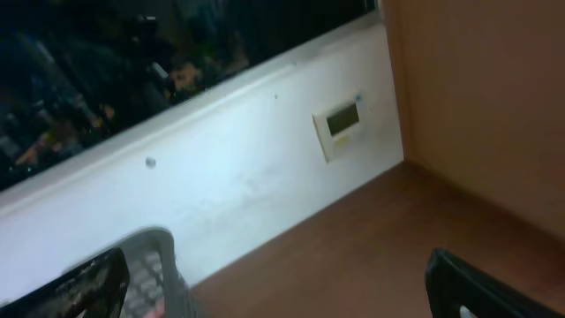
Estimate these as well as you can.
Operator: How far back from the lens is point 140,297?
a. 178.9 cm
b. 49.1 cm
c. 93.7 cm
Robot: b.
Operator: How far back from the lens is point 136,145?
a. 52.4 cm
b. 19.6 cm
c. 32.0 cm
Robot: a.
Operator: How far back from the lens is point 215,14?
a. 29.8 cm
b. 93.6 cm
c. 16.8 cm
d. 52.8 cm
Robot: d.
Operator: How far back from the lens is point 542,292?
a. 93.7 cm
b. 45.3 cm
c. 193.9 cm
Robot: b.
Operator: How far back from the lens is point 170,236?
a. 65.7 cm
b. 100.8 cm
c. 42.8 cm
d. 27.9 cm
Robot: c.
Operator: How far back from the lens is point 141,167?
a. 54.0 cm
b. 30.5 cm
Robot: a.
